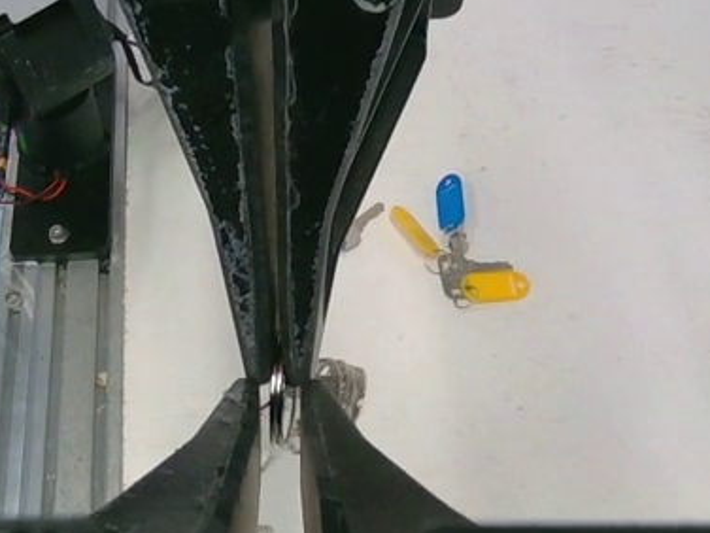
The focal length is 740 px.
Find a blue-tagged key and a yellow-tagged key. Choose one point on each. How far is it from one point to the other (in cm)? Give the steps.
Blue-tagged key: at (450, 199), depth ≈ 53.3 cm
Yellow-tagged key: at (480, 284), depth ≈ 50.5 cm
Difference in the image plane ≈ 6.4 cm
Depth difference = 53.3 - 50.5 = 2.8 cm
Straight-line distance = sqrt(difference in the image plane^2 + depth difference^2) = sqrt(6.4^2 + 2.8^2) = 7.0 cm
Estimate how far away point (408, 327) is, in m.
0.496
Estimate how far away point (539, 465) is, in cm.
45.2
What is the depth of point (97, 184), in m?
0.540
